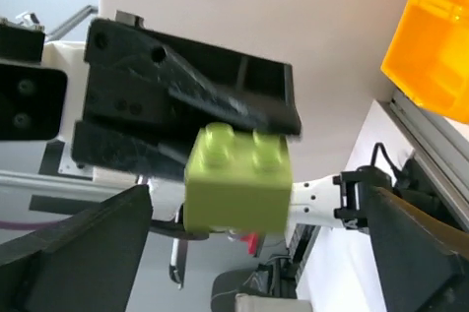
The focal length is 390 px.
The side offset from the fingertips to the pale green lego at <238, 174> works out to 4mm left.
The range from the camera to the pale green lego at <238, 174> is 113mm.
